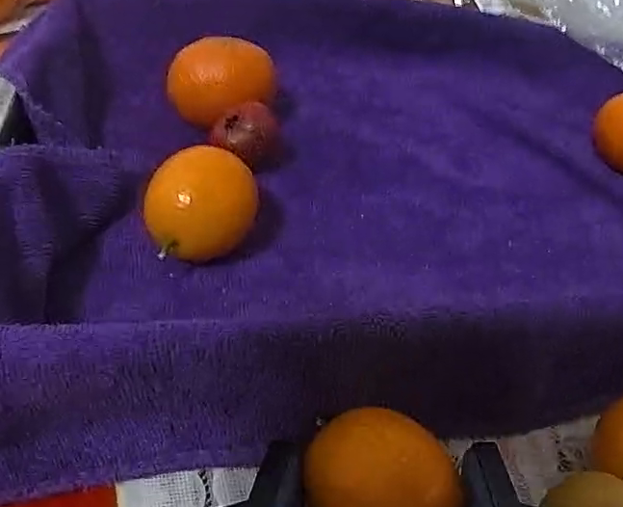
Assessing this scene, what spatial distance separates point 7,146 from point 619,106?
25.2 centimetres

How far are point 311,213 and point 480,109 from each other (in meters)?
0.12

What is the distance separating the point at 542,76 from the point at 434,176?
13.3cm

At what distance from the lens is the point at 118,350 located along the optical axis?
11.0cm

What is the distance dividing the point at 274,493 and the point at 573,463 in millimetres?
91

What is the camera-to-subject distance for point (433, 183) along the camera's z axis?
0.22 metres

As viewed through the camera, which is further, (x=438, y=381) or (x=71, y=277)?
(x=71, y=277)

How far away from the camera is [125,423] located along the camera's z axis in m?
0.12

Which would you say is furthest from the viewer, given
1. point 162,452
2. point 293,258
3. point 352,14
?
point 352,14

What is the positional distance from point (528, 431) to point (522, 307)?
41 millimetres

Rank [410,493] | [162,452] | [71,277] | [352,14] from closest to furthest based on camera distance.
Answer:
[410,493] < [162,452] < [71,277] < [352,14]

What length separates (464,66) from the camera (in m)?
0.30

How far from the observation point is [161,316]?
0.16m

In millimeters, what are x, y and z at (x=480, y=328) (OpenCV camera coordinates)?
(38, 16, 127)

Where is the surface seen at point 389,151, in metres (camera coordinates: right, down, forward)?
(0.030, -0.041, 0.232)

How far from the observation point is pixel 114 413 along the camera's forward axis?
11.6 centimetres

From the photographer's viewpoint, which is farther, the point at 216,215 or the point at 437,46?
the point at 437,46

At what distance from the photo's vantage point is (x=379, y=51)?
0.29 metres

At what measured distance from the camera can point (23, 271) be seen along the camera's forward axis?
0.14 metres

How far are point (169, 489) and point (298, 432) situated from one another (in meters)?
0.03

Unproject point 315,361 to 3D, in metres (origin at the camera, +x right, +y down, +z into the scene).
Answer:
(0.001, 0.022, 0.121)

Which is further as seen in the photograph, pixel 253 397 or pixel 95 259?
pixel 95 259

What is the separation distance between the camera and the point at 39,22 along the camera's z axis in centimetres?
21.8
